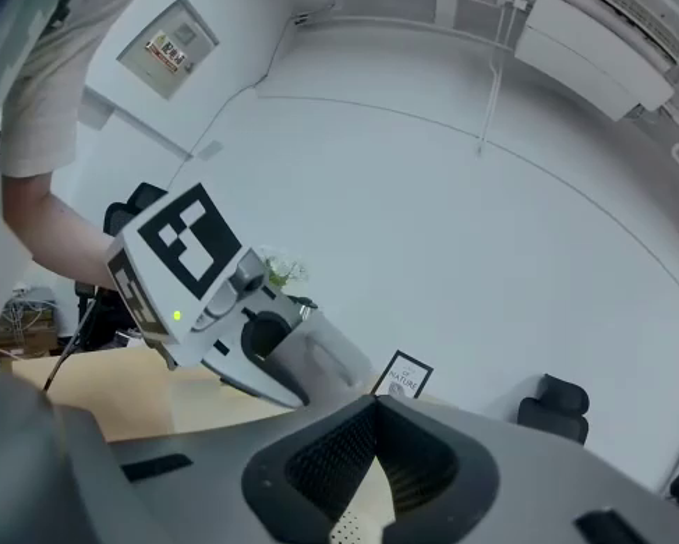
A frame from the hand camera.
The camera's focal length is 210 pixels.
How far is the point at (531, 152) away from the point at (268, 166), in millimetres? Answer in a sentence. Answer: The vector from the point at (531, 152) to the point at (268, 166) has a length of 1557 mm.
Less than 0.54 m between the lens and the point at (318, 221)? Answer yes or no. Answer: no
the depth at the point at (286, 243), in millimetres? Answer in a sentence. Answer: The point at (286, 243) sits 1156 mm from the camera.
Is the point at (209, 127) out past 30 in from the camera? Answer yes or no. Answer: yes
